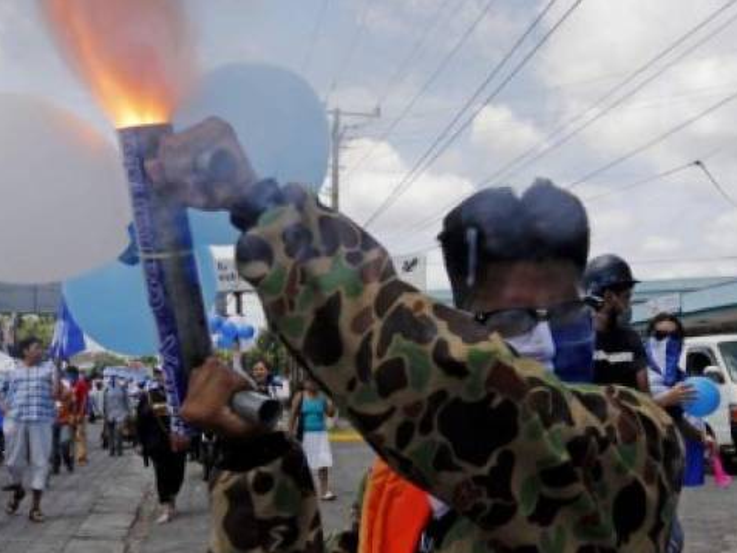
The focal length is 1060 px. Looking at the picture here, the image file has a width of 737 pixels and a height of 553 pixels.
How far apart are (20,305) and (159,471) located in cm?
706

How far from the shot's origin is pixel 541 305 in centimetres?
153

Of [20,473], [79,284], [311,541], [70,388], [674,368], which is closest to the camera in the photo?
[311,541]

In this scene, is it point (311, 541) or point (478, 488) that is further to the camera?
point (311, 541)

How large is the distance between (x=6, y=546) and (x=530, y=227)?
9.34 m

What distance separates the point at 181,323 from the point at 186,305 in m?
0.03

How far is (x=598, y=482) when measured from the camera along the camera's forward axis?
51.5 inches

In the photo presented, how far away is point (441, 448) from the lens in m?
1.23

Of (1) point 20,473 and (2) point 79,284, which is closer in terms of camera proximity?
(2) point 79,284

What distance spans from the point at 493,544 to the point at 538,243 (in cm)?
45

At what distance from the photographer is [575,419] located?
1.28 metres

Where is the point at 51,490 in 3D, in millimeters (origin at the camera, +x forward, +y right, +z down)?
(15347, -4509, 3053)

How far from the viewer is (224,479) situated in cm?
153

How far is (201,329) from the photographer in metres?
1.47

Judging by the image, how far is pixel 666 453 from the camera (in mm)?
1398

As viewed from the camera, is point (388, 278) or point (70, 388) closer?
point (388, 278)

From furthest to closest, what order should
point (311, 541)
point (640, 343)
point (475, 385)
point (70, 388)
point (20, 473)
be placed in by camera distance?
point (70, 388) > point (20, 473) > point (640, 343) > point (311, 541) > point (475, 385)

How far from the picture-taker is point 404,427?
122 cm

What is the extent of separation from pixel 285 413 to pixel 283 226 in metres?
0.35

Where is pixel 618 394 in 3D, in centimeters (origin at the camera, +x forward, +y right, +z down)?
(140, 34, 16)

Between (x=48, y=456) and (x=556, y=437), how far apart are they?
439 inches

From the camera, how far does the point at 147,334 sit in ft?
7.56

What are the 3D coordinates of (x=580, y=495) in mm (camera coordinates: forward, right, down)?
(1288, 259, 268)
